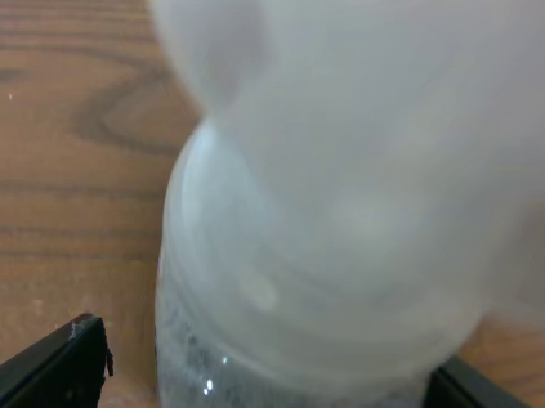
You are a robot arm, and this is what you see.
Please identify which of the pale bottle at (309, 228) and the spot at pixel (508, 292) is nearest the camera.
The pale bottle at (309, 228)
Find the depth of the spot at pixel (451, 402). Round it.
7 centimeters
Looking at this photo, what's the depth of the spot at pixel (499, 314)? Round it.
18 centimeters
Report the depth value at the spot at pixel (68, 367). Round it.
8 centimeters
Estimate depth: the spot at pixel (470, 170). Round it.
19 centimeters
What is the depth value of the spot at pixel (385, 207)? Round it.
17 centimeters
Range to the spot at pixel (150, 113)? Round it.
19 centimeters
